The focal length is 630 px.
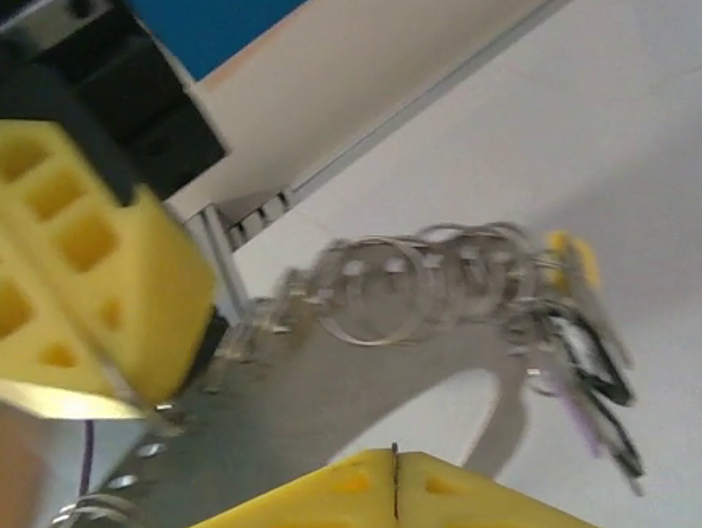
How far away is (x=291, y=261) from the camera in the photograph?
0.620 m

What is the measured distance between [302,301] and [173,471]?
0.138 feet

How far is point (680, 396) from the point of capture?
0.365 meters

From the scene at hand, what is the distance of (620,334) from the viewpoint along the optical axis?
407 millimetres

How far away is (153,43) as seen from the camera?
166 millimetres

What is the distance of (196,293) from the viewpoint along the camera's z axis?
0.133 meters

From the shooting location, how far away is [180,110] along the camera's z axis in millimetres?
177

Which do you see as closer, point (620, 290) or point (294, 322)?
point (294, 322)

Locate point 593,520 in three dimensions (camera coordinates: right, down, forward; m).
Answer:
(0.139, 0.148, 0.350)

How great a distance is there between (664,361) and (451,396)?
144mm

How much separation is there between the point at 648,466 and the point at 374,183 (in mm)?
373

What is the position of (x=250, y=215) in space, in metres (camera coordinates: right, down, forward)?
(-0.117, -0.057, 0.738)

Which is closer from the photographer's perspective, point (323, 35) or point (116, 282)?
point (116, 282)

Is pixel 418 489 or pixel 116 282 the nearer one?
pixel 418 489

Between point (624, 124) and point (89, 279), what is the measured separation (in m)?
0.499

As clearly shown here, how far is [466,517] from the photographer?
7.1 cm

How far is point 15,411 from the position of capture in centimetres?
69.3

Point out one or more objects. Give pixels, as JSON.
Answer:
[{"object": "dangling ring chain", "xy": [418, 272]}]
